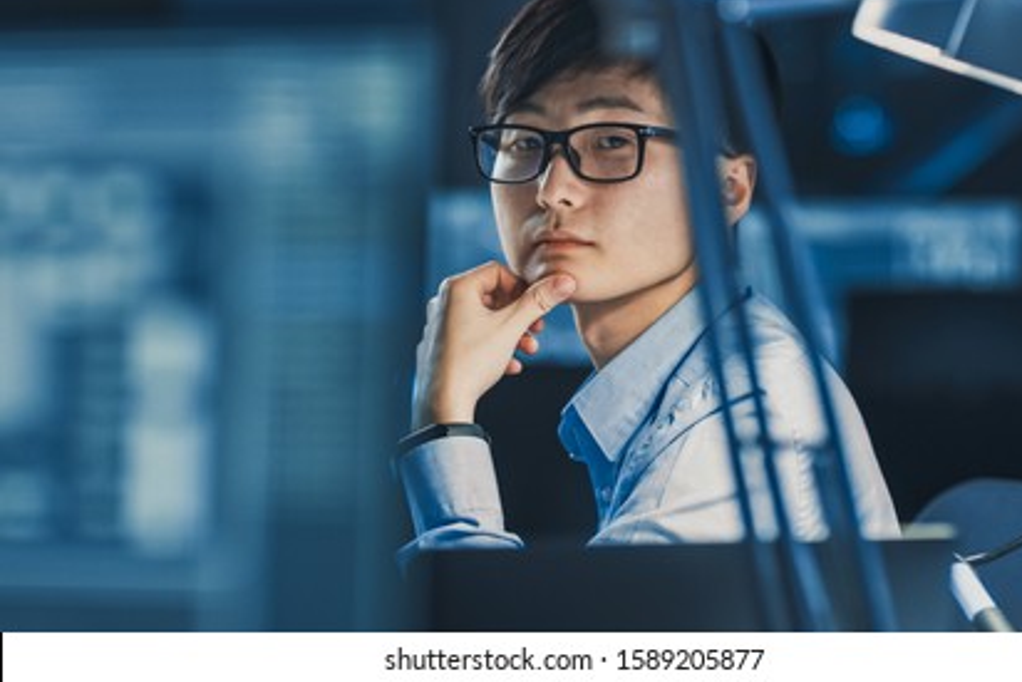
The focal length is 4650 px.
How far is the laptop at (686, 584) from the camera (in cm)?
288.3
